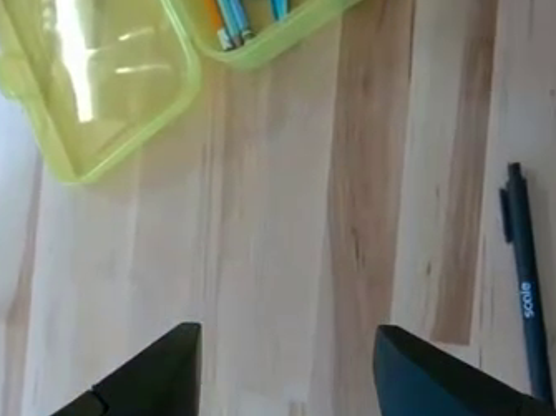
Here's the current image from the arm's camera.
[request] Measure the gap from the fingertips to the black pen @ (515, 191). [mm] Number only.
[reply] 231
